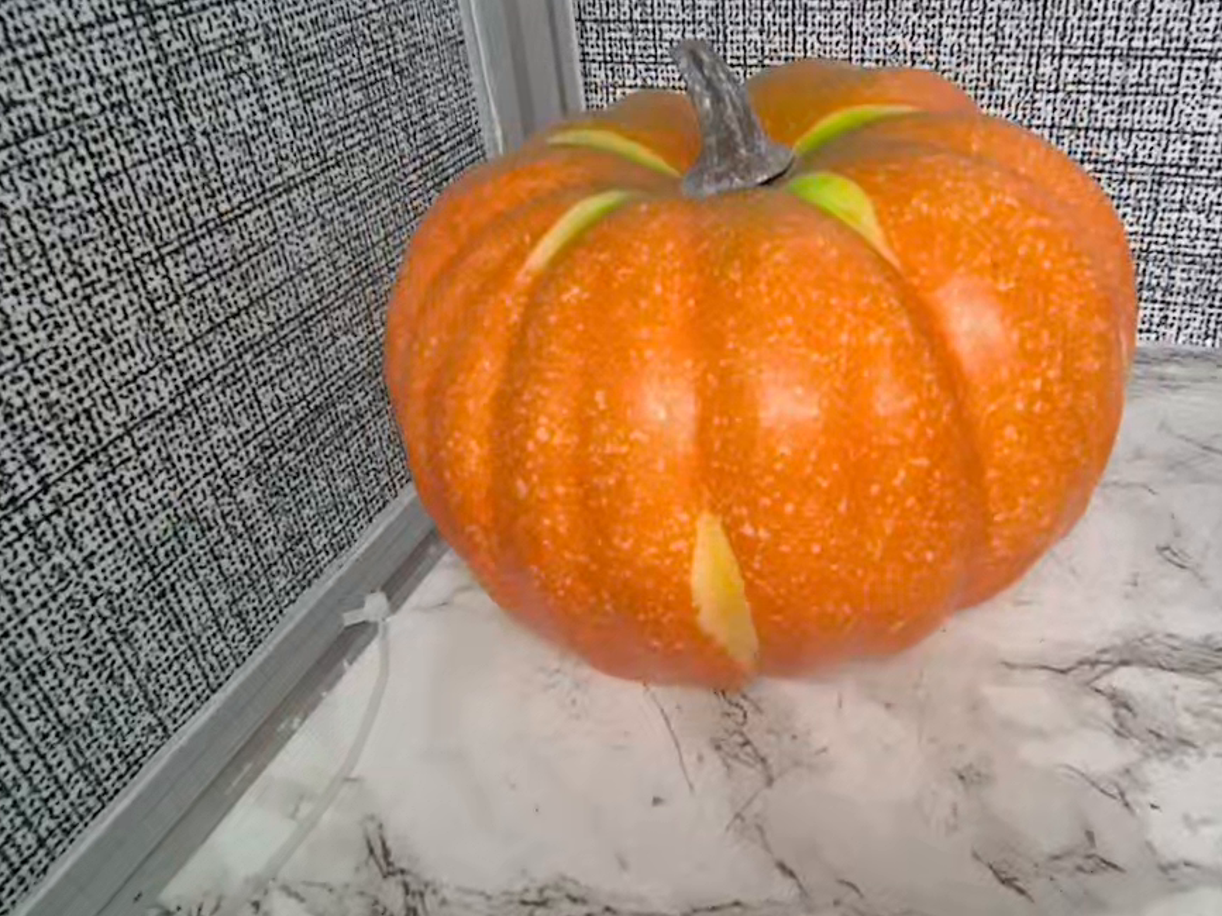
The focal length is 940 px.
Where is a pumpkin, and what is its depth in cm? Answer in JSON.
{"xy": [760, 319], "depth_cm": 20.6}
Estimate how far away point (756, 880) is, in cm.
23.1
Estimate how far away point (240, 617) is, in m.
0.37
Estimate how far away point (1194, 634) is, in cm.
28.6
